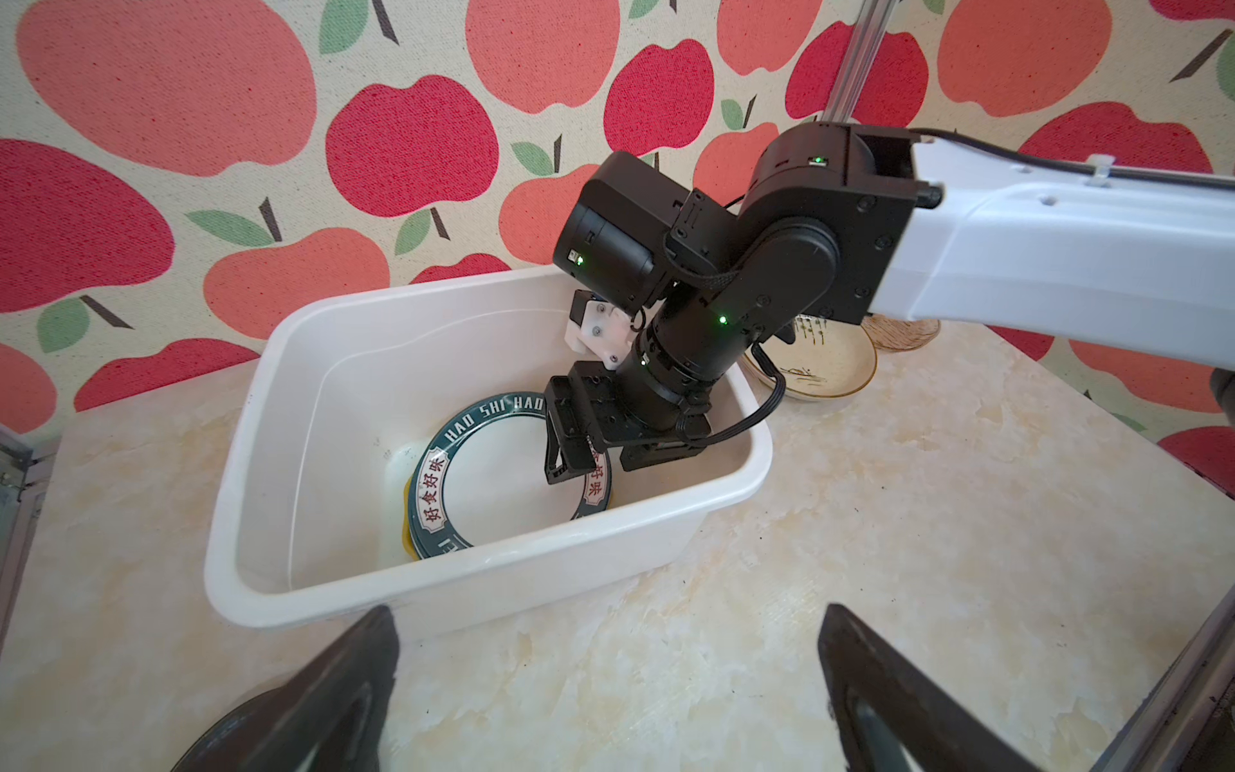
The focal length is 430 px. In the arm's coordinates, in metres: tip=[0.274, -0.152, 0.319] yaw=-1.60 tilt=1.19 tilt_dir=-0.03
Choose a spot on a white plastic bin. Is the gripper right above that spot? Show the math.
White plastic bin: pixel (468, 574)
Where the gripper would land: (599, 738)
Offset right in the image: about -0.070 m
Offset up in the image: about 0.053 m
Image right, in the arm's axes = (cos(yaw), sin(yaw)) = (cos(-1.60), sin(-1.60)) = (-0.029, -1.000)
Image up, in the arm's axes = (-sin(yaw), cos(yaw)) = (1.000, -0.029)
Move = offset right * image right + offset up * image up = -0.070 * (-0.029, -1.000) + 0.053 * (1.000, -0.029) = (0.055, 0.068) m
New position = tip + move = (0.274, -0.152) + (0.055, 0.068) = (0.329, -0.084) m
Distance to move = sqrt(0.055^2 + 0.068^2) = 0.087 m
Lined up (within 0.02 m)? 0.087 >= 0.02, so no
